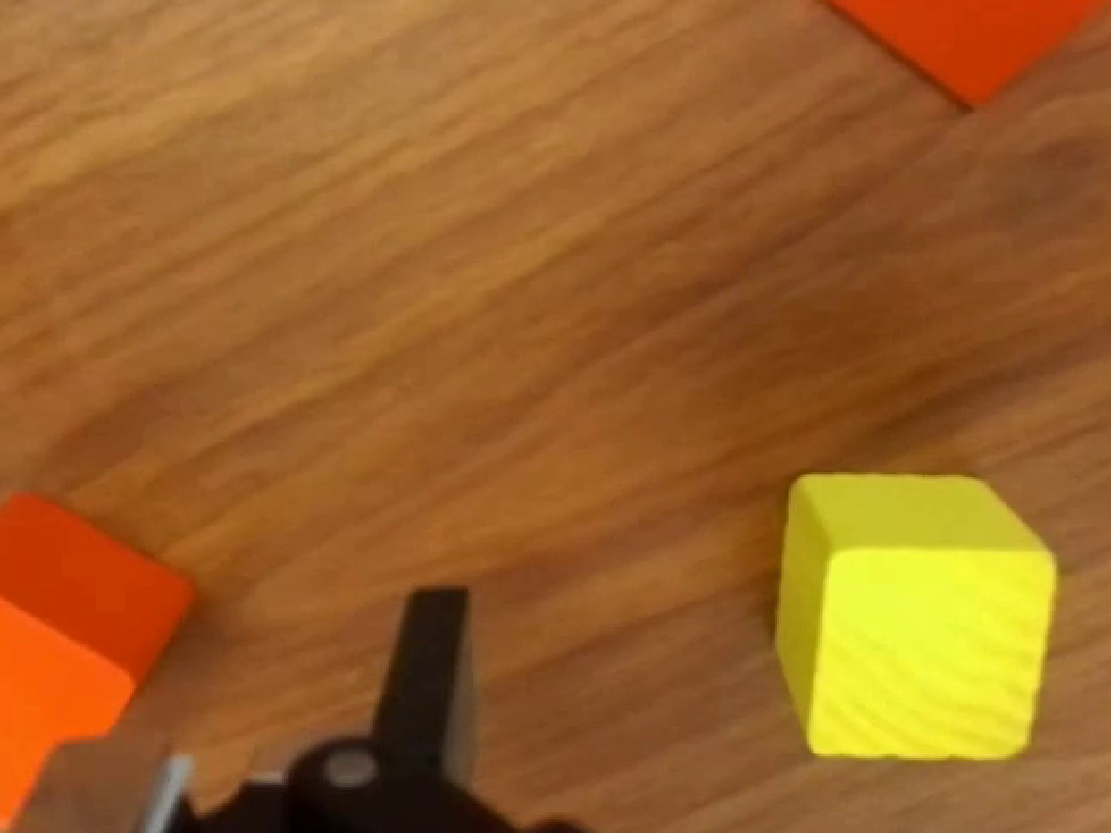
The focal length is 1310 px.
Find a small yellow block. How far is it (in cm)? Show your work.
Location: (917, 583)
Endpoints: (910, 756), (920, 477)
Size in the image = sqrt((920 - 910)^2 + (756 - 477)^2) = 279 px
Actual size ≈ 3.7 cm
Depth = focal length * actual size / size in the image = 1310 * 3.7 / 279 = 17.4 cm
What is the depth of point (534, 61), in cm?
16.9
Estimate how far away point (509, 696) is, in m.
0.201
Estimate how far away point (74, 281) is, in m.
0.178
